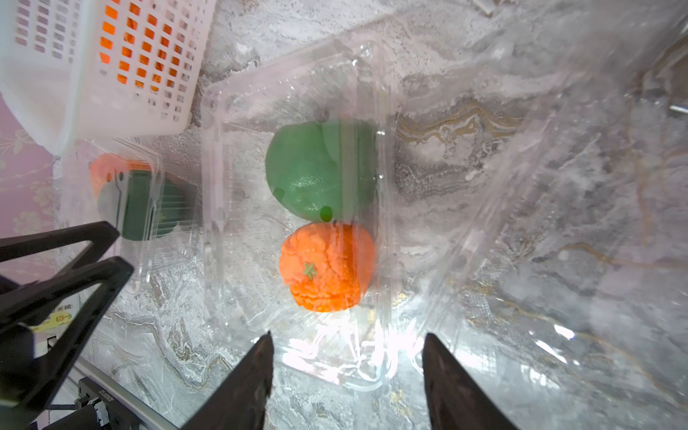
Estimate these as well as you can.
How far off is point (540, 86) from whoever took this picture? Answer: Around 13.7 centimetres.
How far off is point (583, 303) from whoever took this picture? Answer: Around 13.0 centimetres.
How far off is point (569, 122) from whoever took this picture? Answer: Around 13.2 centimetres.
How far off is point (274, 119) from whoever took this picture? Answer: Around 22.8 centimetres.
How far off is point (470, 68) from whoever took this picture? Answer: Around 15.3 centimetres.
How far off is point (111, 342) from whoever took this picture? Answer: Around 39.6 centimetres.
